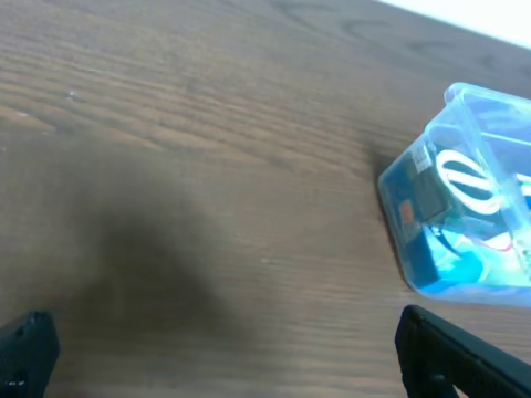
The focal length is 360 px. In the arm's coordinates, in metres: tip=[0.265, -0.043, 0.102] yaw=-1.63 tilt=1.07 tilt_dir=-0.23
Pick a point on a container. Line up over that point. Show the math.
Container: pixel (475, 186)
Going straight down, the gripper lands at: (149, 379)
Gap right in the picture: about 0.213 m
Gap up in the picture: about 0.129 m
Picture right, in the arm's axes = (cos(yaw), sin(yaw)) = (cos(-1.63), sin(-1.63)) = (-0.059, -0.998)
Picture up, in the arm's axes = (-sin(yaw), cos(yaw)) = (0.998, -0.059)
Move = gap right * picture right + gap up * picture up = 0.213 * (-0.059, -0.998) + 0.129 * (0.998, -0.059) = (0.116, -0.220) m
New position = tip + move = (0.265, -0.043) + (0.116, -0.220) = (0.381, -0.263) m
Distance to move = sqrt(0.116^2 + (-0.220)^2) = 0.249 m
Lined up before moving (within 0.02 m)? 0.249 >= 0.02, so no
